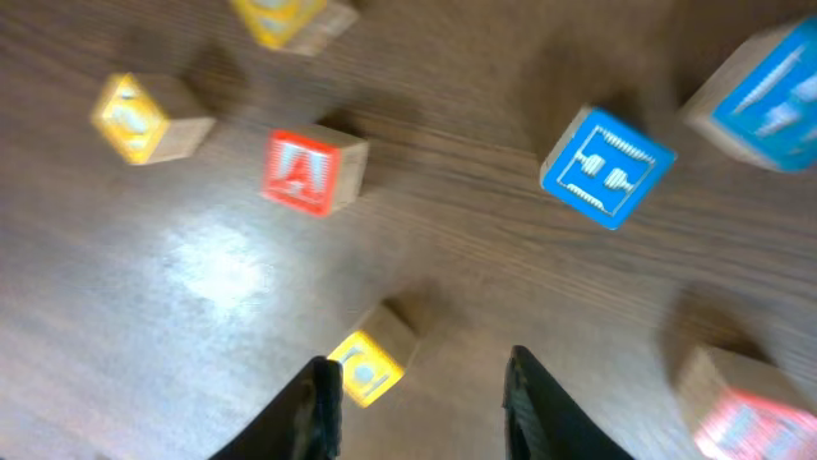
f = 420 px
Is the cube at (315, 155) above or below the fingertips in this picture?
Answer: above
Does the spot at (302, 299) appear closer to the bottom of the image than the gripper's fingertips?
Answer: no
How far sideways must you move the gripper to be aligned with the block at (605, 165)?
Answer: right 6.5 cm
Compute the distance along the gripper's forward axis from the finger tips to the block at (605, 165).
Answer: 6.1 cm
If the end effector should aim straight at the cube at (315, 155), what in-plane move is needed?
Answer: left 3.6 cm and up 2.7 cm
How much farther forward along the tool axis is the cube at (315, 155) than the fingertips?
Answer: 9.0 cm
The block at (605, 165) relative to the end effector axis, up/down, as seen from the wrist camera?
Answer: up 3.2 cm
